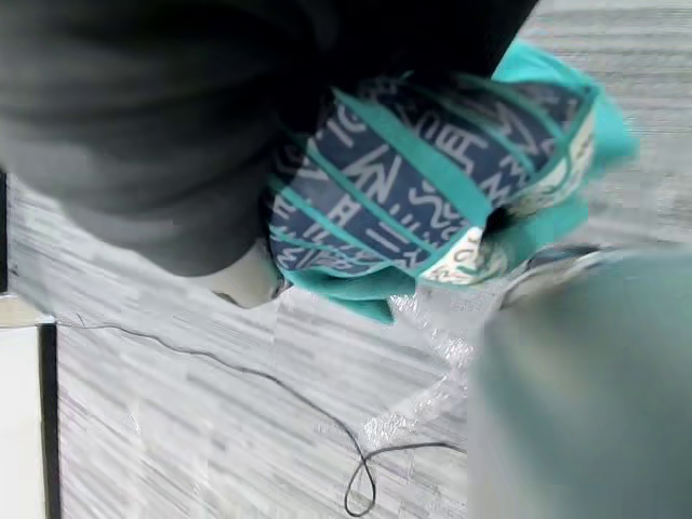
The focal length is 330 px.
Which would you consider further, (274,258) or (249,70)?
(274,258)

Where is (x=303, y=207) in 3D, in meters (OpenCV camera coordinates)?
(-0.007, -0.014, 0.068)

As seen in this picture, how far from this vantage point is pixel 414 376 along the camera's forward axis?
734mm

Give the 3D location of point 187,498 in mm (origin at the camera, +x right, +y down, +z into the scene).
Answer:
(-520, 789, 1130)

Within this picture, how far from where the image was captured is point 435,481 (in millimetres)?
730

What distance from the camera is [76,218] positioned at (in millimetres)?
65

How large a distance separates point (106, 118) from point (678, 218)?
720 mm

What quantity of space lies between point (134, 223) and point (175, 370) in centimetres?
122.6

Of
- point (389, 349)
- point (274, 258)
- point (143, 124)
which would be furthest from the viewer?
point (389, 349)

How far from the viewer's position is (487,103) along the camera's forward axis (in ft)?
0.198

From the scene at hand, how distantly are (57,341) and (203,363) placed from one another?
959 mm

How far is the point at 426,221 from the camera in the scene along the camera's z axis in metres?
0.066

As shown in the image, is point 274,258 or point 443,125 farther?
point 274,258

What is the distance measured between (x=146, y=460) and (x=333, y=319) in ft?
3.307

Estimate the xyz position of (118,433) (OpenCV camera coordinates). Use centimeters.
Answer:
(-87.5, 64.4, 130.0)

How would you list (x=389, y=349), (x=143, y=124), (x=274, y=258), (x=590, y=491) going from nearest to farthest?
1. (x=143, y=124)
2. (x=274, y=258)
3. (x=590, y=491)
4. (x=389, y=349)

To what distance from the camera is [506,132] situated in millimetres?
59

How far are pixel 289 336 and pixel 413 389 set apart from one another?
35.1 cm

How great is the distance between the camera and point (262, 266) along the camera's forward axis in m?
0.085

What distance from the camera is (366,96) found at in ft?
0.198

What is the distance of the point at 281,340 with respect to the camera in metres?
0.903

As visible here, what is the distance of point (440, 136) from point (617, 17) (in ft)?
2.358

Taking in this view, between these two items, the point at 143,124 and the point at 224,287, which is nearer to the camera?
the point at 143,124
